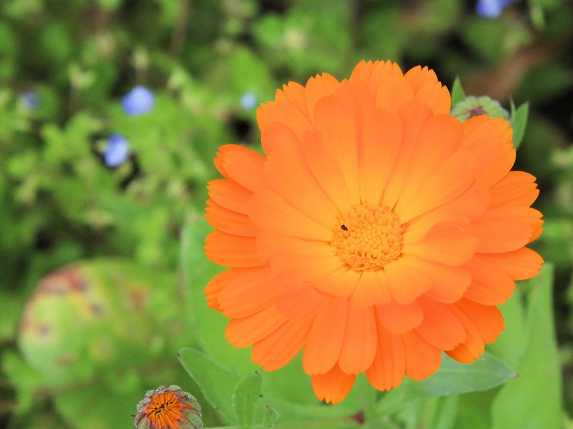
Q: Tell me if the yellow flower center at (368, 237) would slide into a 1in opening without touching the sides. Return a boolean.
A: true
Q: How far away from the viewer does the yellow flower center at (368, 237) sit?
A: 8.5in
